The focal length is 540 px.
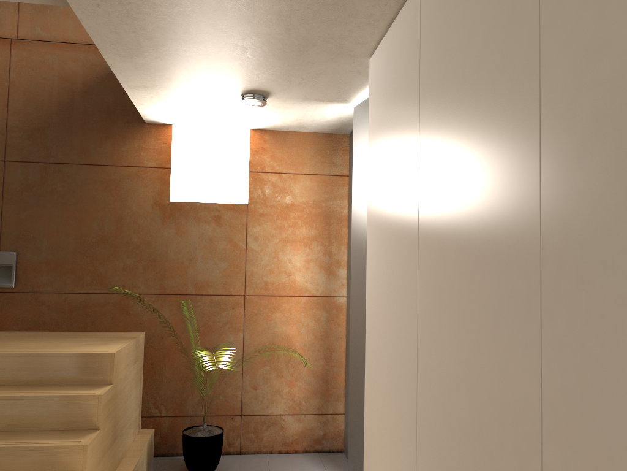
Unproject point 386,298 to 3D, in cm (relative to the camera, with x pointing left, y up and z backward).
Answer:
(-32, -27, -235)

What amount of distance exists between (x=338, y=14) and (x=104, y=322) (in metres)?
2.90

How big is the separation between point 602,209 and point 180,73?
2635 mm

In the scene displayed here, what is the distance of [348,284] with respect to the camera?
168 inches

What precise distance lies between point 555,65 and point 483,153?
0.35 meters

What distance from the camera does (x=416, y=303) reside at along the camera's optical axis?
77.1 inches

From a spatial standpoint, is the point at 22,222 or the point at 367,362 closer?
the point at 367,362

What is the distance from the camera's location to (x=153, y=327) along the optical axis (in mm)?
4121

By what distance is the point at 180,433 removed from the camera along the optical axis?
411cm

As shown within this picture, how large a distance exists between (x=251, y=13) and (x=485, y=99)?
1304 mm

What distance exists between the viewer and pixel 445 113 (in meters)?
1.73

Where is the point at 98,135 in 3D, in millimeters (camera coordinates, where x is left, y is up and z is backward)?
(1640, 765, -4150)

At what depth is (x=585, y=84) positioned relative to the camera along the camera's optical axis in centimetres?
102

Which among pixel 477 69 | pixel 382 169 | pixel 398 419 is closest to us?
pixel 477 69

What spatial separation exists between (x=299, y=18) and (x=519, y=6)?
1.31m

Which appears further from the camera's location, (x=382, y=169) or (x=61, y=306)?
(x=61, y=306)

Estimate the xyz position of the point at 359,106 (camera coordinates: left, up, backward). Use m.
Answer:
(-0.29, 0.83, -3.50)

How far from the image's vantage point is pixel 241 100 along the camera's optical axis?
346 centimetres

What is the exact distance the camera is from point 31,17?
4227 millimetres

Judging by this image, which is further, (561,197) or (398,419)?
(398,419)

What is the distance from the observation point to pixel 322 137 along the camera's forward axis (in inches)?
173

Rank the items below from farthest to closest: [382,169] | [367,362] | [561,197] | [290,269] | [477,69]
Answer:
[290,269], [367,362], [382,169], [477,69], [561,197]

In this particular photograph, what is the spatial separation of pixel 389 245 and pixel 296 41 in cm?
110
